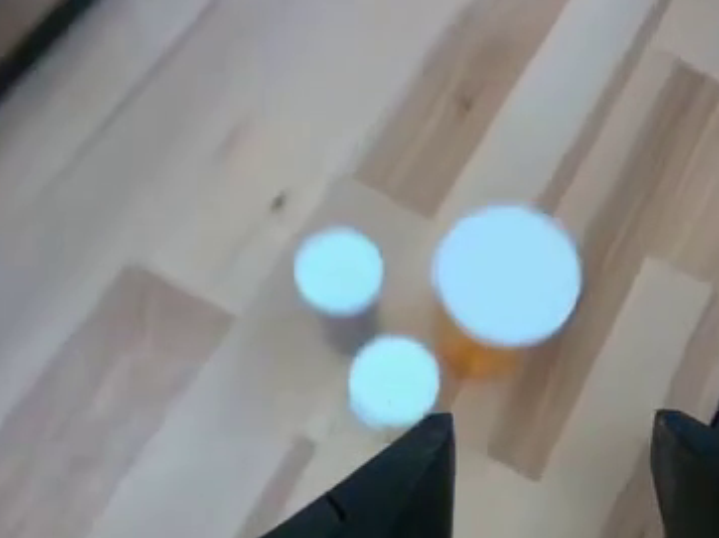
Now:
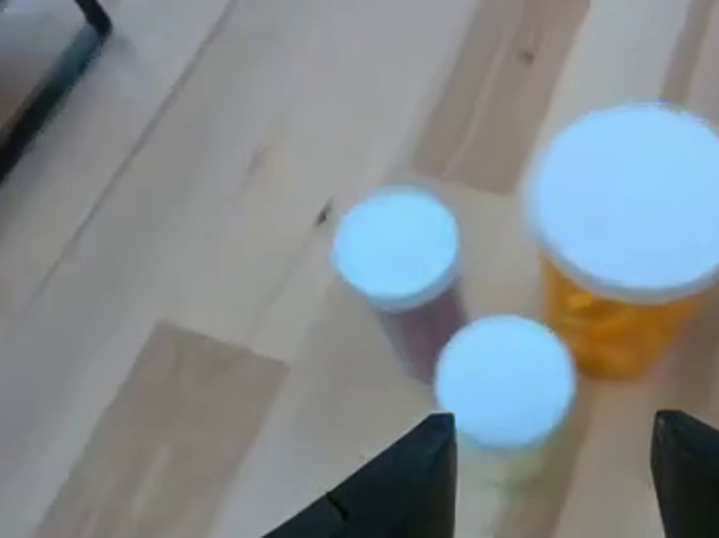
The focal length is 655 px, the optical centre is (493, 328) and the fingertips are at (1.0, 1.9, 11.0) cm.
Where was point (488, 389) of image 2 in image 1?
[385, 390]
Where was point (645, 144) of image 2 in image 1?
[518, 243]
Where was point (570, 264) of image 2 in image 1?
[452, 317]
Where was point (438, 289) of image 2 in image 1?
[361, 308]
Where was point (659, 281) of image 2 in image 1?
[505, 339]
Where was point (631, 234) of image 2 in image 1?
[495, 304]
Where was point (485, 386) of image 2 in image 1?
[383, 388]
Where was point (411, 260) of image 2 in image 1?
[346, 287]
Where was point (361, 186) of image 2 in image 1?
[314, 184]
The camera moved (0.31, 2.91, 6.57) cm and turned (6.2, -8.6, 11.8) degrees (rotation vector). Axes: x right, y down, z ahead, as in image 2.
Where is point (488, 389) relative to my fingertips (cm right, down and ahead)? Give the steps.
In image 1: (385, 390)
Lens distortion: small
Without the rotation = (385, 390) rotated by (-6.2, 8.6, -11.8) degrees = (505, 472)
Shift in y = 472 - 389 = 83 px
Pixels from centre = 472 - 328 = 144 px
Depth = (focal length × move down - pixels from centre × move ahead) / shift = (655 × 2.91 - 144 × 6.57) / 83 = (1906.05 - 946.08) / 83 = 959.97 / 83 = 11.6 cm
Right of the camera = (x - centre x) × depth / focal length = (488 - 493) × 11.6 / 655 = -0.1 cm
Down from the camera = (y - centre y) × depth / focal length = (389 - 328) × 11.6 / 655 = 1.1 cm
Offset = (right, down, depth) - fingertips = (-0.1, 1.1, 11.6) - (1.0, 1.9, 11.0) = (-1.1, -0.8, 0.6) cm
Between the fingers? maybe
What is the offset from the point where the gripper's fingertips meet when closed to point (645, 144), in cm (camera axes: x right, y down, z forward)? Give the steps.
In image 1: (518, 243)
Lens distortion: small
Without the rotation = (518, 243) rotated by (-6.2, 8.6, -11.8) degrees = (606, 300)
Shift in y = 300 - 144 = 156 px
Pixels from centre = 300 - 328 = -28 px
Depth = (focal length × move down - pixels from centre × move ahead) / shift = (655 × 2.91 - (-28) × 6.57) / 156 = (1906.05 - (-183.96)) / 156 = 2090.01 / 156 = 13.4 cm
Right of the camera = (x - centre x) × depth / focal length = (645 - 493) × 13.4 / 655 = 3.1 cm
Down from the camera = (y - centre y) × depth / focal length = (144 - 328) × 13.4 / 655 = -3.8 cm
Offset = (right, down, depth) - fingertips = (3.1, -3.8, 13.4) - (1.0, 1.9, 11.0) = (2.1, -5.7, 2.4) cm
Between the fingers? no
